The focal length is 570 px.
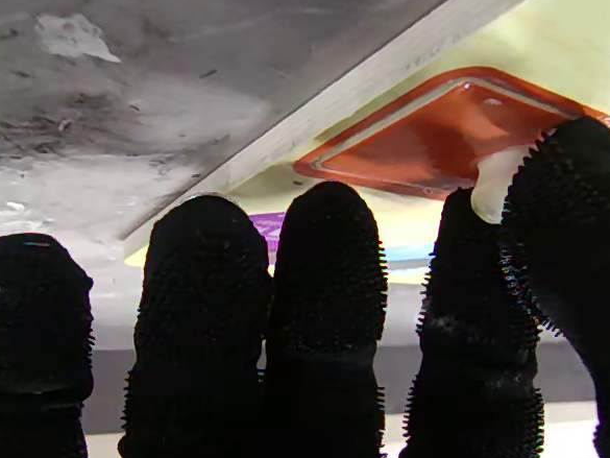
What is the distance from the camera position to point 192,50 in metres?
0.069

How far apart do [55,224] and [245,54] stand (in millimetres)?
79

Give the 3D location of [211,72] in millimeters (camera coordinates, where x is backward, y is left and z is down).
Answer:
(-74, 12, -20)

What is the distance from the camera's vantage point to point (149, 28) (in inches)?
2.52

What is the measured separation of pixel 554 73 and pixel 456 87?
0.013m

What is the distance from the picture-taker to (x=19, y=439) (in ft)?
0.315

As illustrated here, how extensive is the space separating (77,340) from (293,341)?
0.041 m

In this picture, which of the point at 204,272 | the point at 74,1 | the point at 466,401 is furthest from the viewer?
the point at 466,401

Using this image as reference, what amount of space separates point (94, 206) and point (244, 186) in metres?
0.034

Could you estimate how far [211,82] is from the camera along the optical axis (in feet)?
0.251

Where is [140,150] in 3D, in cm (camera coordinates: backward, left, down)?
(-9.5, 2.7, -1.3)

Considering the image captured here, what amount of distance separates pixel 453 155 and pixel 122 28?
0.199 feet

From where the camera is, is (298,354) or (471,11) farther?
(298,354)

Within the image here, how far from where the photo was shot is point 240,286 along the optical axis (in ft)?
0.289

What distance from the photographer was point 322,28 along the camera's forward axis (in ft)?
0.220

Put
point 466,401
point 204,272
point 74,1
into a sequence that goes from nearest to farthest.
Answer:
point 74,1 → point 204,272 → point 466,401

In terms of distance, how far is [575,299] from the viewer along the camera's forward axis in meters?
0.069

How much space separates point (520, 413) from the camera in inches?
4.27

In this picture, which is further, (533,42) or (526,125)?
(526,125)

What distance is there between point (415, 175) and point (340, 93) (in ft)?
0.121

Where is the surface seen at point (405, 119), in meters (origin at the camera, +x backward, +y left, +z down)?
(-0.086, -0.014, -0.016)

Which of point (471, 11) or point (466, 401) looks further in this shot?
point (466, 401)

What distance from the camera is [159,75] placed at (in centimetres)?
7.4
